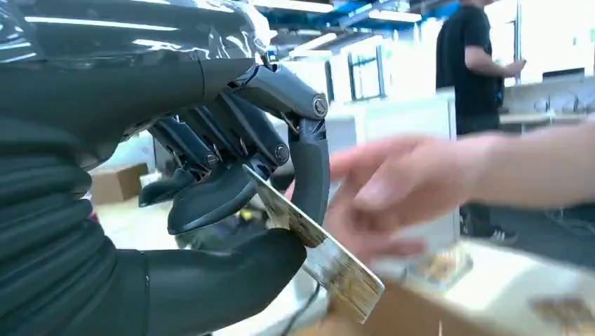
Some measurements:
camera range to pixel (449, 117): 46.4 cm
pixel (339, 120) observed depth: 38.3 cm
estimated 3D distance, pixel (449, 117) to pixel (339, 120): 19.9 cm
